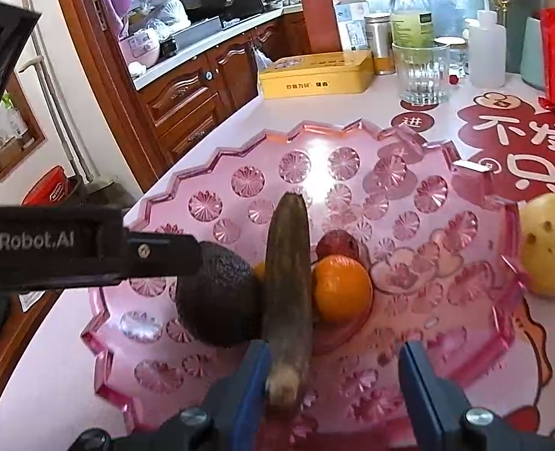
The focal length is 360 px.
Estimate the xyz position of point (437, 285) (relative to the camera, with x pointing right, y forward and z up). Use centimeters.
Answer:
(9.6, 19.3, -3.5)

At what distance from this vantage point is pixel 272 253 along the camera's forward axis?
210 mm

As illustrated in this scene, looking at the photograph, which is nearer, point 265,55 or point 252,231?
point 252,231

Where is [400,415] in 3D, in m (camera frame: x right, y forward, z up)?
(0.046, 0.116, -0.074)

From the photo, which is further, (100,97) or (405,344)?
(100,97)

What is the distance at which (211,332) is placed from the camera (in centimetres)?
19.6

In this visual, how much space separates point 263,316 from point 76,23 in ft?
3.821

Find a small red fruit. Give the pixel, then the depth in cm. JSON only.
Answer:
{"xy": [337, 242], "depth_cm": 23.7}

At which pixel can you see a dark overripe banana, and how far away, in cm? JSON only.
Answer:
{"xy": [288, 288], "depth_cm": 19.7}

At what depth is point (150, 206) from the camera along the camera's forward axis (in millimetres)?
283

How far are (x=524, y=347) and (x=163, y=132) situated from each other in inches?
54.79

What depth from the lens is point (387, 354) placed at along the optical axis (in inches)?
7.27

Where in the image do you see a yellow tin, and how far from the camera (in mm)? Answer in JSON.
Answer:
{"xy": [314, 74], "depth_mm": 535}

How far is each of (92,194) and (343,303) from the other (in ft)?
4.471

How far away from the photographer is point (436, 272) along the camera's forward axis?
0.664 feet

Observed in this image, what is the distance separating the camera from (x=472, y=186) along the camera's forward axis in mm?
199

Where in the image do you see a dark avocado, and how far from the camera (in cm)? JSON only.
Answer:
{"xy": [219, 302], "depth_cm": 19.6}

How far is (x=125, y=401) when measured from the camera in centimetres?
14.9

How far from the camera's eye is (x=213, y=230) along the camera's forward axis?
292 millimetres

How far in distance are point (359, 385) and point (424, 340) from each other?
0.137ft

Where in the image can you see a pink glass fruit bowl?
(196,183)

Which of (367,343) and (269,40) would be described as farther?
(269,40)
